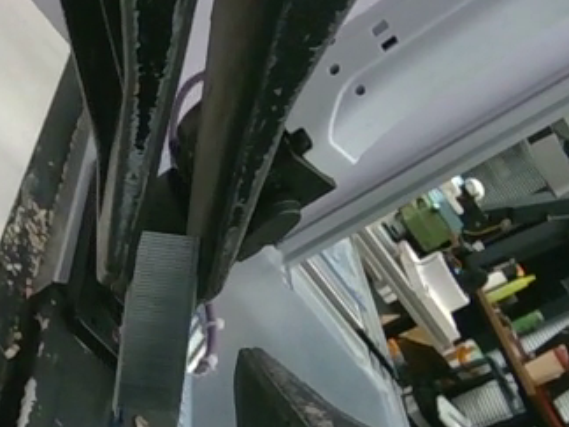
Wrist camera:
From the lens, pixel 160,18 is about 0.124 metres away.
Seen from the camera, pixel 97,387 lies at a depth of 0.395 metres.
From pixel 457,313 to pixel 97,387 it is 3.908 metres.
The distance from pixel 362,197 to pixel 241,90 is 0.713 metres.
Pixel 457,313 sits 4.158 metres from the camera.
